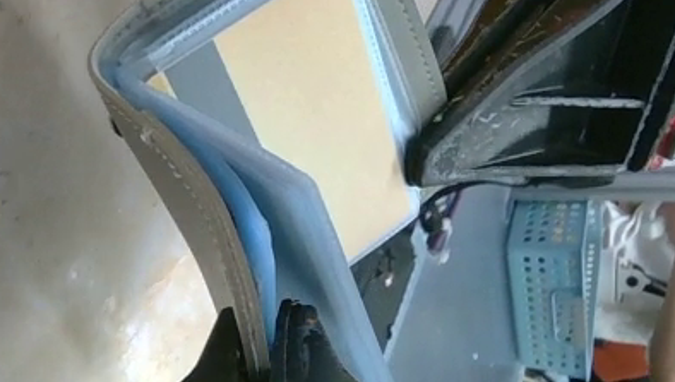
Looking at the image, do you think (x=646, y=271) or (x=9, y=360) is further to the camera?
(x=646, y=271)

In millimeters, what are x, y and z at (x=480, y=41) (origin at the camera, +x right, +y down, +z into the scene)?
(41, -43, 223)

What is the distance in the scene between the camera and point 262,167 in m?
0.130

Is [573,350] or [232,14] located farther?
[573,350]

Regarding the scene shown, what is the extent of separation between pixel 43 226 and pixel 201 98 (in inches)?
2.54

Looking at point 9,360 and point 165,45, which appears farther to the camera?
point 9,360

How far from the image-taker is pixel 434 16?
22.96 inches

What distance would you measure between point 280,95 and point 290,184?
5.7cm

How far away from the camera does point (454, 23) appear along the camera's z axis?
0.633 m

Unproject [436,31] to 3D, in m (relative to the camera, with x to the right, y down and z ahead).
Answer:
(0.074, -0.121, 0.582)

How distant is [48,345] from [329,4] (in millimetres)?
118

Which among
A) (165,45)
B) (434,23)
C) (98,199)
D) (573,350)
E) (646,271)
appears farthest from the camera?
(646,271)

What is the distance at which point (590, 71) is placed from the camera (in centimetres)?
23.9

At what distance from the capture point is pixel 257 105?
0.584ft

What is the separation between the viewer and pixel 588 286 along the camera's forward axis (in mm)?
846

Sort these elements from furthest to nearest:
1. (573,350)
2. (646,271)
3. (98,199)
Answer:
1. (646,271)
2. (573,350)
3. (98,199)

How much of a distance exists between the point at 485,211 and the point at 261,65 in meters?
0.606

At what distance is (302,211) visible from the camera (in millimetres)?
129

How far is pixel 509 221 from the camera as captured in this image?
34.36 inches

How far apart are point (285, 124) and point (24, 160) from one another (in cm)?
7.0

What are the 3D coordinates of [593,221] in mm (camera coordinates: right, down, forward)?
(292, 36, 875)

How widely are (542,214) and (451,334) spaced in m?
0.295

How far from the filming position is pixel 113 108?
0.152 metres
